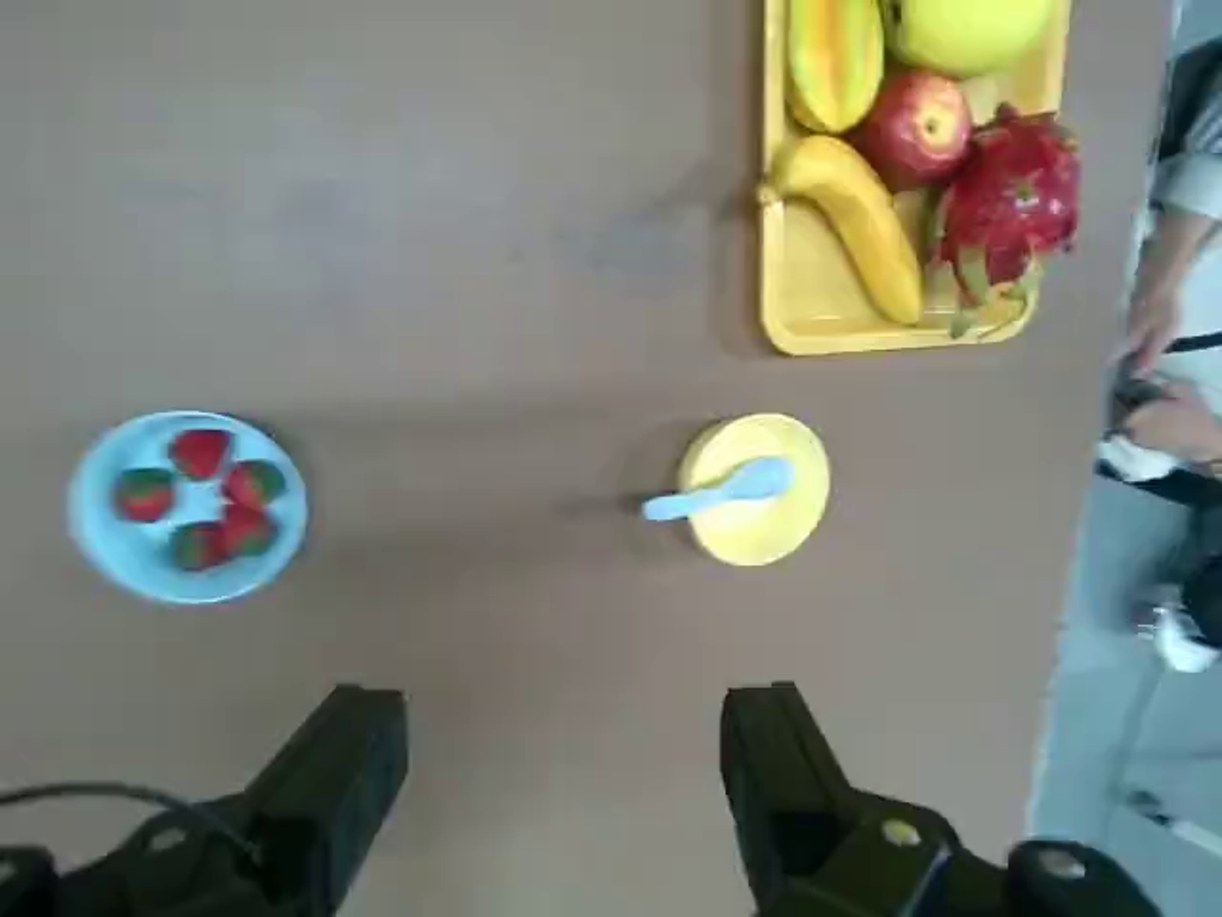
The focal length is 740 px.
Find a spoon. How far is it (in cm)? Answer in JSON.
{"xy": [716, 493], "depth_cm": 54.7}
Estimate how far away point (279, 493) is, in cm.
46.7
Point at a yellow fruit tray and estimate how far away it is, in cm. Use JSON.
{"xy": [802, 318], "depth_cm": 58.9}
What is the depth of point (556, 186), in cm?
50.6
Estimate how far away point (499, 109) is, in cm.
48.3
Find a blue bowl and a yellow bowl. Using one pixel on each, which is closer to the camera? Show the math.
Blue bowl: pixel (186, 505), depth ≈ 46.4 cm
Yellow bowl: pixel (772, 535), depth ≈ 58.2 cm
Comparison: 46.4 < 58.2
Closer to the camera: blue bowl
